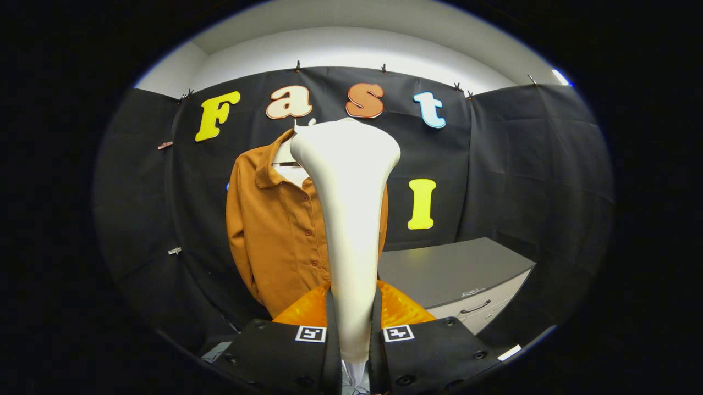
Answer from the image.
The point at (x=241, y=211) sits 0.405 m from the camera.
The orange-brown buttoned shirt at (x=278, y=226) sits 0.418 m from the camera.
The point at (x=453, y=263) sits 0.451 m from the camera.
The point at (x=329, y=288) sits 0.116 m from the camera.
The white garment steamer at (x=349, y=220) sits 0.106 m from the camera.
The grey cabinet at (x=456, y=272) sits 0.407 m from the camera.
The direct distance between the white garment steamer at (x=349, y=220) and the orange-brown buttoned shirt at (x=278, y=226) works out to 0.367 m.
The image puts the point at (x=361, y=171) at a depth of 0.109 m.
